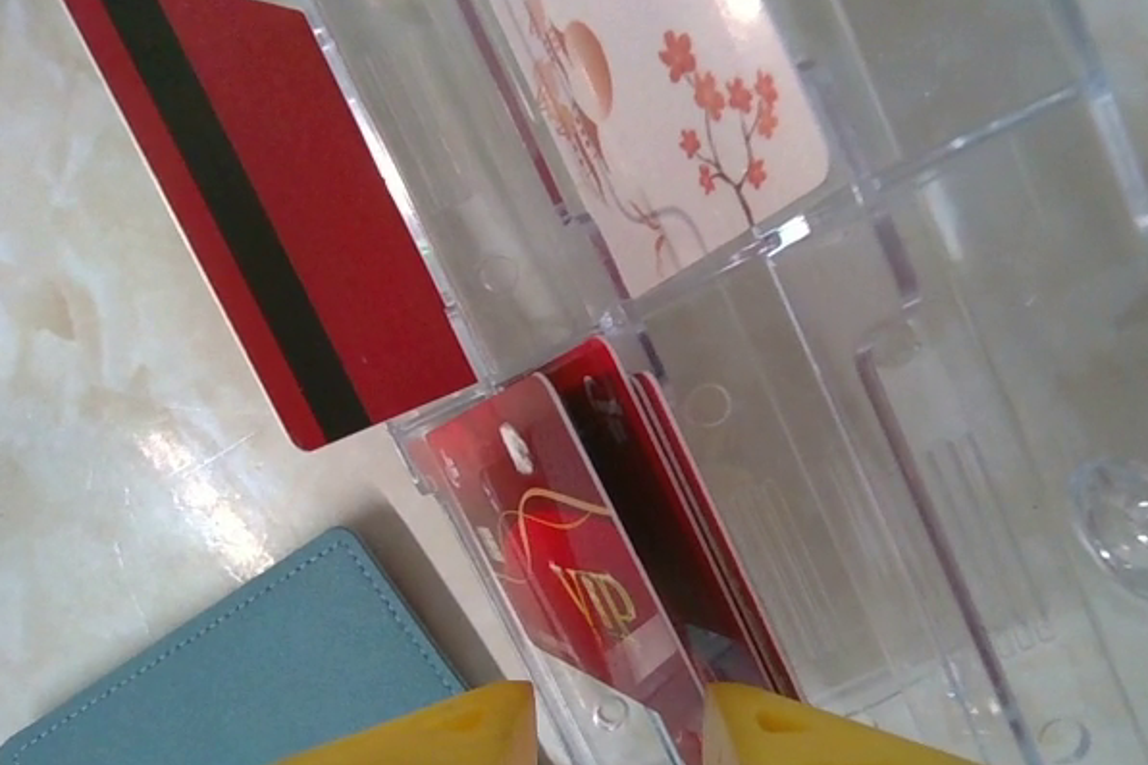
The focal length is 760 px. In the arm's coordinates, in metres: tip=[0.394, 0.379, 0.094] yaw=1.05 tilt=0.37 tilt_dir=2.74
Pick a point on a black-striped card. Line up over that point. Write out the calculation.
Black-striped card: at (251, 197)
Where the gripper would land: (625, 670)
Gap right in the image ≈ -0.065 m
Gap up in the image ≈ 0.073 m
Image right, in the arm's axes = (cos(yaw), sin(yaw)) = (cos(1.05), sin(1.05)) = (0.498, 0.867)
Image up, in the arm's axes = (-sin(yaw), cos(yaw)) = (-0.867, 0.498)
Move = gap right × image right + gap up × image up = -0.065 × (0.498, 0.867) + 0.073 × (-0.867, 0.498) = (-0.096, -0.020) m
Target = tip + move = (0.394, 0.379) + (-0.096, -0.020) = (0.298, 0.359) m
Length of the move = √((-0.096)² + (-0.020)²) = 0.098 m
Already lined up (within 0.02 m)? 0.098 ≥ 0.02, so no
